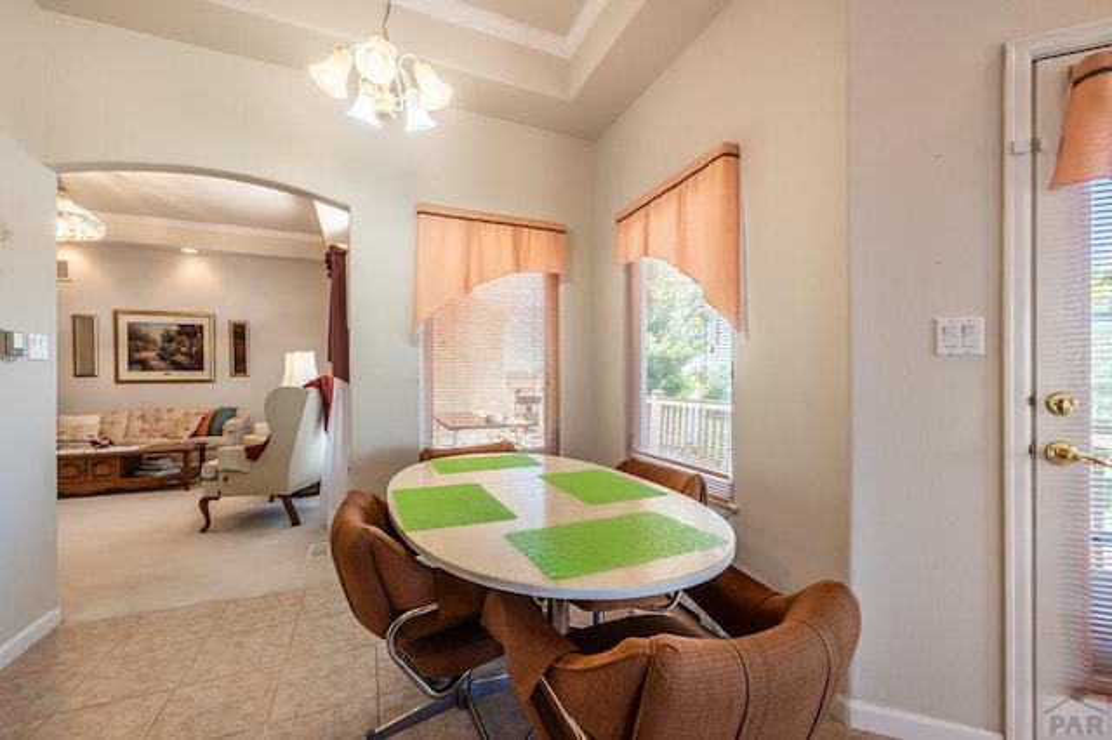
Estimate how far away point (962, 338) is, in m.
1.350
